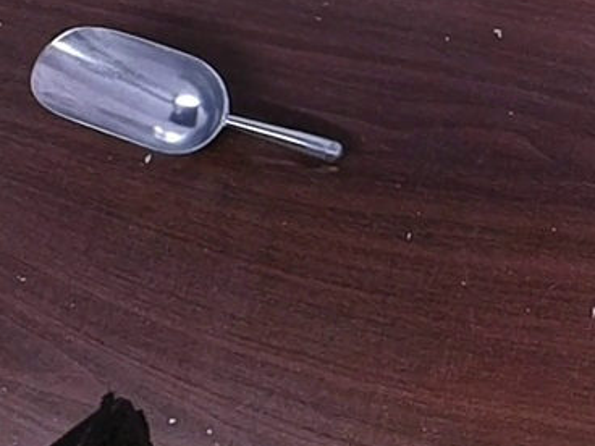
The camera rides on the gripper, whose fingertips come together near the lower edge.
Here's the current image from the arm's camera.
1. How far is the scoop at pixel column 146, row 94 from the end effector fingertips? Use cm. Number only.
23.1
